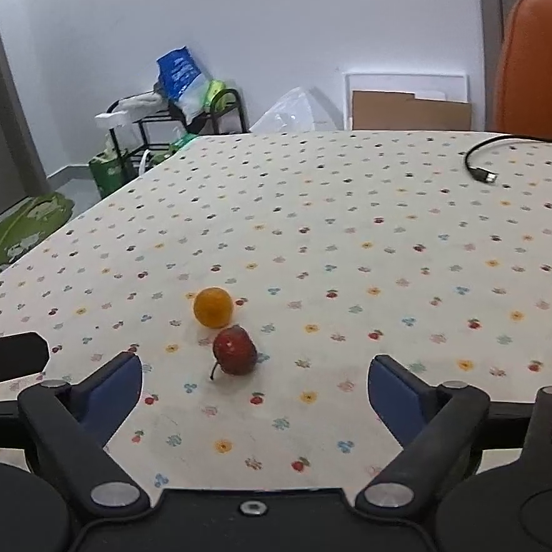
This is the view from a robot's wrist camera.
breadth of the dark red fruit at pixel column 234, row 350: 2.1 centimeters
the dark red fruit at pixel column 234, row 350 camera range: 22.8 centimeters
